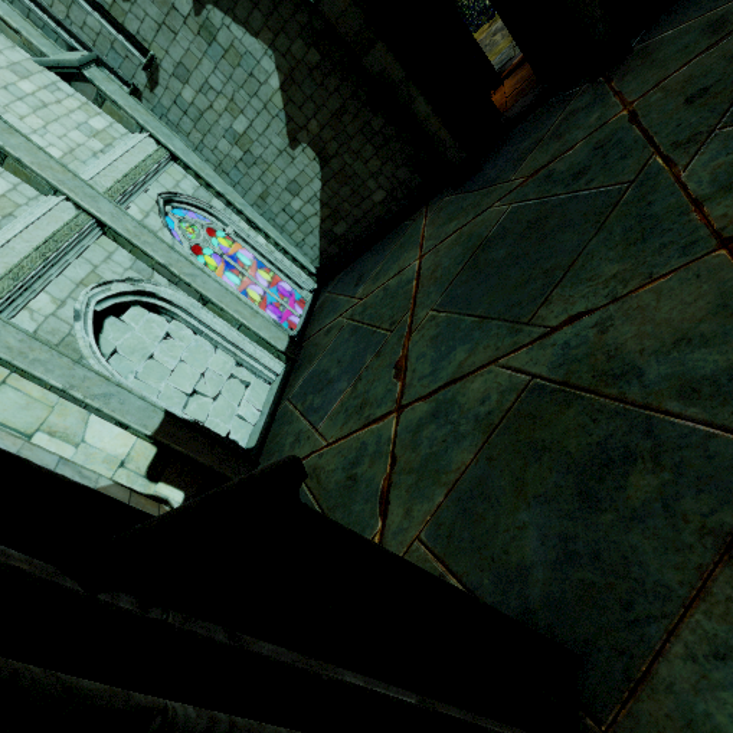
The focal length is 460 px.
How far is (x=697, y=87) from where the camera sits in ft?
19.3

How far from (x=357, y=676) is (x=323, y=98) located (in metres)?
11.1

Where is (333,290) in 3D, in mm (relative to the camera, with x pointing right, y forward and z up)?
(-847, 12517, 2040)

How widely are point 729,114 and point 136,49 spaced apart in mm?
11469

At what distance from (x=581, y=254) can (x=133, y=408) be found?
7.33 m

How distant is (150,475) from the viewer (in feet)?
26.4

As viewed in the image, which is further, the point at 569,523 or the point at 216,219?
the point at 216,219

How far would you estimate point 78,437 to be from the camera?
7.57 metres

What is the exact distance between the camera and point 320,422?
328 inches

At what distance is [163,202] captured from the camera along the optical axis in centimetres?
1091

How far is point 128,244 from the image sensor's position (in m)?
9.56

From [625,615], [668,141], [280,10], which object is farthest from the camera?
[280,10]

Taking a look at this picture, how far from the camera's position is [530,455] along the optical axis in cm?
442

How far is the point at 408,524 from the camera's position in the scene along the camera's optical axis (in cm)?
513

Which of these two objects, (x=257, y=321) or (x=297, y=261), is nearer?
(x=257, y=321)

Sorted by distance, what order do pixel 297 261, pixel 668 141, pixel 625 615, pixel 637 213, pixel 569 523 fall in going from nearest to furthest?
1. pixel 625 615
2. pixel 569 523
3. pixel 637 213
4. pixel 668 141
5. pixel 297 261

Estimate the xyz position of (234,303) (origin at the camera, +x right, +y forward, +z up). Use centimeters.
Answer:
(-293, 1062, 141)

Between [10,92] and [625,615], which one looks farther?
[10,92]

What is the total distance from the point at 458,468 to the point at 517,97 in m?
9.74

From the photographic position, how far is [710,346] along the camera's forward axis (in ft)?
12.1

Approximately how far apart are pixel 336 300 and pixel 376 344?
12.0ft

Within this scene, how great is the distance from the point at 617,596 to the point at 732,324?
2422 mm

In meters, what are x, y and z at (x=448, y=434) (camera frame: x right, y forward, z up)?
(1.01, 5.53, -0.83)
